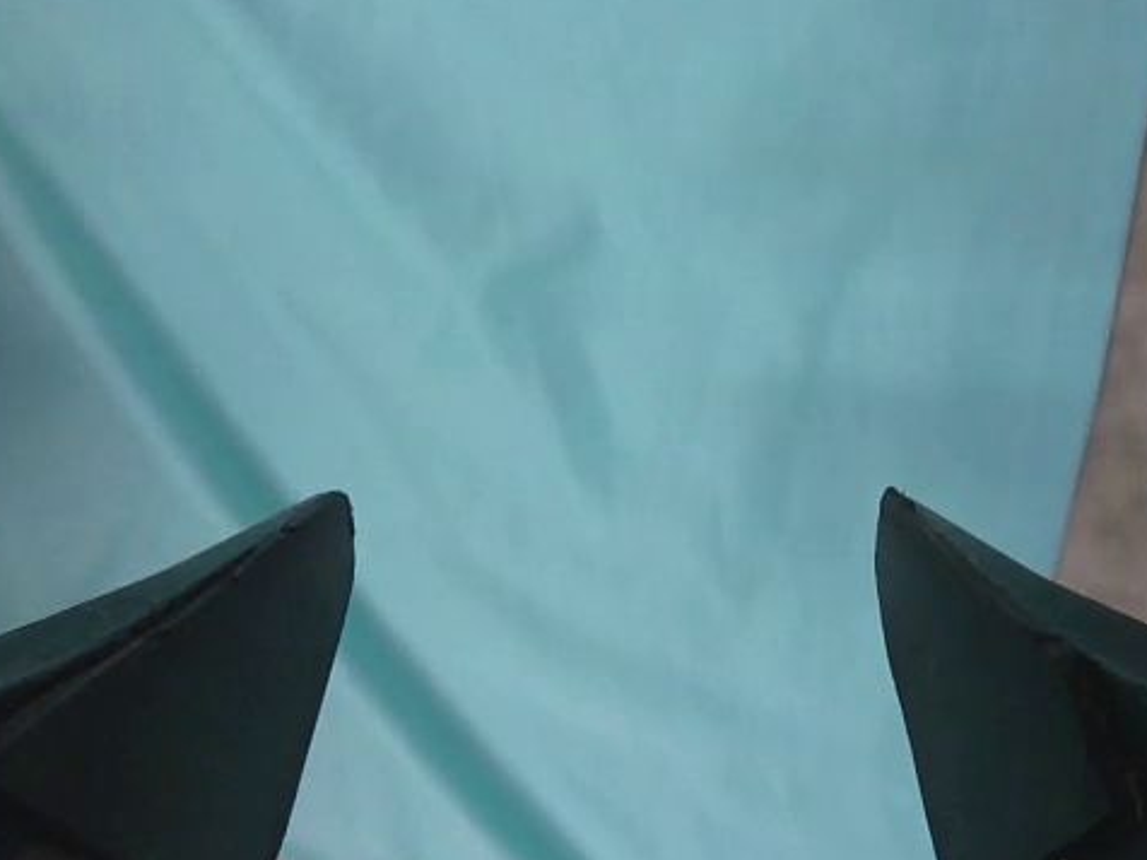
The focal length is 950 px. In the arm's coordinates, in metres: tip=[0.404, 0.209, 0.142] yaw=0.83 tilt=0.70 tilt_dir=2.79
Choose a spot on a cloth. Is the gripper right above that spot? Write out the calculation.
Cloth: at (615, 201)
Spot straight below the gripper: (766, 370)
Gap right in the picture ≈ -0.043 m
Gap up in the picture ≈ 0.046 m
Picture right, in the arm's axes = (cos(yaw), sin(yaw)) = (cos(0.83), sin(0.83)) = (0.675, 0.738)
Picture up, in the arm's axes = (-sin(yaw), cos(yaw)) = (-0.738, 0.675)
Move = gap right * picture right + gap up * picture up = -0.043 * (0.675, 0.738) + 0.046 * (-0.738, 0.675) = (-0.063, -0.001) m
Goal = tip + move = (0.404, 0.209) + (-0.063, -0.001) = (0.341, 0.208) m
Distance to move = sqrt((-0.063)^2 + (-0.001)^2) = 0.063 m
Lined up (within 0.02 m)? 0.063 >= 0.02, so no
